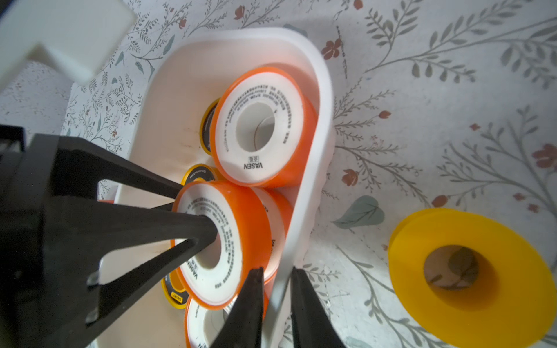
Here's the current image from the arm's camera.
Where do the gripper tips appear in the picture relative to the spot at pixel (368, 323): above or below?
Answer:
above
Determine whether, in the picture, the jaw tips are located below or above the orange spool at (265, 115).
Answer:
below
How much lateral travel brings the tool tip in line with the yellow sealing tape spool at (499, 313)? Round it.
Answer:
right: 10 cm
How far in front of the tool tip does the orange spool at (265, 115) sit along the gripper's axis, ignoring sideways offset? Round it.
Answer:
about 7 cm
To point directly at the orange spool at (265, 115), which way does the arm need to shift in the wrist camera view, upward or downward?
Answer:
up
